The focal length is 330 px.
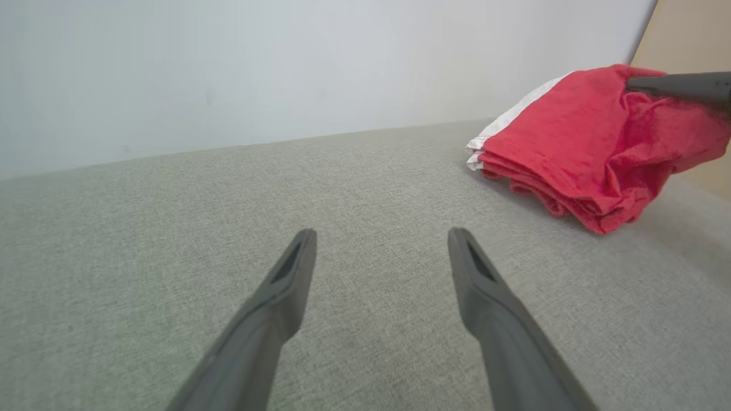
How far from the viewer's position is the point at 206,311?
148mm

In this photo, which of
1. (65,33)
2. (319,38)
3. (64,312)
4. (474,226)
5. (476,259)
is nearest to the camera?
(476,259)

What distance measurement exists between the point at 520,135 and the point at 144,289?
0.936ft

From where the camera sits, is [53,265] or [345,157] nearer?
[53,265]

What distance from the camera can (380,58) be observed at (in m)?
0.573

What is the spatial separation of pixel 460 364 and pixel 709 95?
262mm

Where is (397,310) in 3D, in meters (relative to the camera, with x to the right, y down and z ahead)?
(0.015, 0.051, 0.160)

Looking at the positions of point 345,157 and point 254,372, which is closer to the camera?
point 254,372

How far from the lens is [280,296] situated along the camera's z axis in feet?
0.257

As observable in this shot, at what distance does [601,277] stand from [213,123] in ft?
1.656

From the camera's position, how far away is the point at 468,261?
0.088 meters

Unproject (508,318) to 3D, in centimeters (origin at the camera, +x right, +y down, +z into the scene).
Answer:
(3.1, 2.5, 7.1)

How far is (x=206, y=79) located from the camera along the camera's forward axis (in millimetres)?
460

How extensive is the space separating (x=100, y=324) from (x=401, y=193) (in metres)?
0.197

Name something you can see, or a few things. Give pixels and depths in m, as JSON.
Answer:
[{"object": "garment", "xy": [589, 140], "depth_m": 0.257}]

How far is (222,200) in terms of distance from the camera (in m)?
0.225

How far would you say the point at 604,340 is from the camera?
162 millimetres

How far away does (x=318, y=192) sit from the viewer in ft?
0.817
